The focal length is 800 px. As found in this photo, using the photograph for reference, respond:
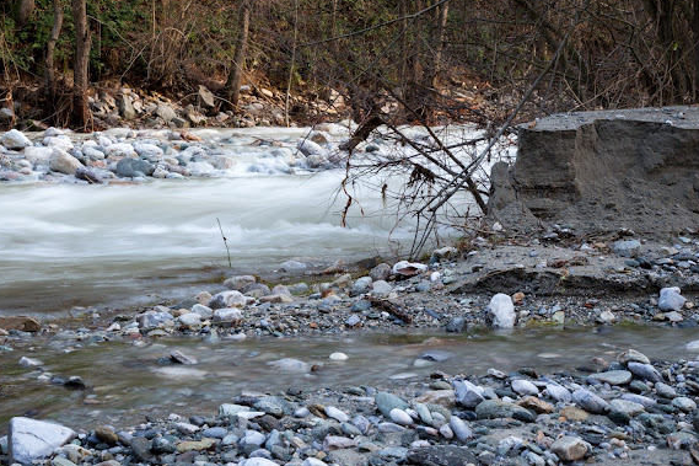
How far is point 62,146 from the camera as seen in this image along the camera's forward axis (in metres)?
11.5

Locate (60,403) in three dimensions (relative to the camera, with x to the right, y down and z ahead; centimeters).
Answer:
(-99, 58, 270)

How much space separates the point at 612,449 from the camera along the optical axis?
2193mm

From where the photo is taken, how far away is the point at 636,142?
5.13 metres

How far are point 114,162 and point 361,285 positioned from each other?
24.4 ft

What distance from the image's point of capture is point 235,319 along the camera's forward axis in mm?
3887

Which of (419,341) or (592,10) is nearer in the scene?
(419,341)

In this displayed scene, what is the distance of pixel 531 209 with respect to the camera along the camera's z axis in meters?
4.92

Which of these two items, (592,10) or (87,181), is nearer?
(592,10)

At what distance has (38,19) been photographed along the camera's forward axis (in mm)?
15767

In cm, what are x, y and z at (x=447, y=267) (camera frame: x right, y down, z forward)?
(56, 19, 452)

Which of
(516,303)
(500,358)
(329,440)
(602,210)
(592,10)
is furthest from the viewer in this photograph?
(592,10)

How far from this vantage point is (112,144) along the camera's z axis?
38.9 feet

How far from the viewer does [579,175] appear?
195 inches

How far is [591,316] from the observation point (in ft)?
12.3

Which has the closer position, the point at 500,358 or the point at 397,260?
the point at 500,358

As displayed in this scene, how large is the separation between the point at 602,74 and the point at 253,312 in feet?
15.2

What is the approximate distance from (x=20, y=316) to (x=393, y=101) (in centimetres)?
306

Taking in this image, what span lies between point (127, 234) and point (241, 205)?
152cm

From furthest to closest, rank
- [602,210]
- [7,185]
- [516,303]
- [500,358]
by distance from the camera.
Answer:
[7,185] → [602,210] → [516,303] → [500,358]

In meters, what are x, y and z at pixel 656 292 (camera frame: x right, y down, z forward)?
(1.49, 0.29, 3.89)

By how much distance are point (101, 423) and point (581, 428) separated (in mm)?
1460

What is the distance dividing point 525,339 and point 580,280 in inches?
25.8
